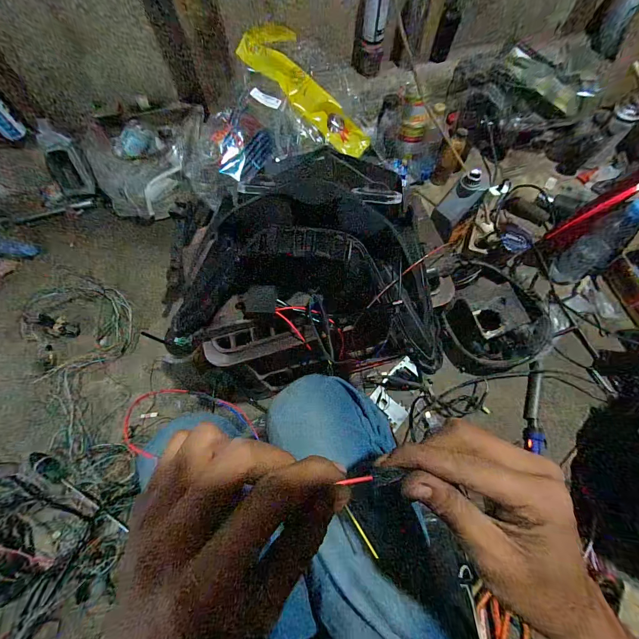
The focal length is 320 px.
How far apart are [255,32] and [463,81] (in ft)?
2.211

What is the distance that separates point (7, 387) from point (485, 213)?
143.2 cm

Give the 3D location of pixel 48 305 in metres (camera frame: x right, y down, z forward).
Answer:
(-0.735, -0.037, 0.859)

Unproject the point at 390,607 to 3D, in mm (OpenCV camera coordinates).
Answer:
(73, 294, 322)

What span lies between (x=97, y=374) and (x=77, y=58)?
2.926 feet

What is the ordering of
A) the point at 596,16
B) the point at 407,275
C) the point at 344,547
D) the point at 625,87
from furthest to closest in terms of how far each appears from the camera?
the point at 596,16 → the point at 625,87 → the point at 407,275 → the point at 344,547

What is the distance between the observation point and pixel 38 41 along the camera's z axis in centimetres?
85.1

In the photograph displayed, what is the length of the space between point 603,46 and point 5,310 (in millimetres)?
2169

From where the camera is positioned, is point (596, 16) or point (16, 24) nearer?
point (16, 24)

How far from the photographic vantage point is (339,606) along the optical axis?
328 millimetres

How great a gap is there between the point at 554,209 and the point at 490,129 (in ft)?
1.077

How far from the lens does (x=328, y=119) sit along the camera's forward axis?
833mm

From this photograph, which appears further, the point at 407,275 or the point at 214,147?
the point at 214,147

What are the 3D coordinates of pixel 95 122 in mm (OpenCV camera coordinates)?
(-700, -615, 991)

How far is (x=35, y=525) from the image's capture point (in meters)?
0.673

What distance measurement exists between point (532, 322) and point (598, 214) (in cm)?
28.2

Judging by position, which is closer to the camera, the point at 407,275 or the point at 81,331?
the point at 407,275

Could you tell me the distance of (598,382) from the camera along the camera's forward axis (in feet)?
2.238

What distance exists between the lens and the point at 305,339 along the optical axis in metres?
0.492

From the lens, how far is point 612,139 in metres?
0.855

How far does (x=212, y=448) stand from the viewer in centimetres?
16.1

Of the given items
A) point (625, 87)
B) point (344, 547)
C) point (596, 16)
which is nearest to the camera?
point (344, 547)

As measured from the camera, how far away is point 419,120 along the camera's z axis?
34.67 inches
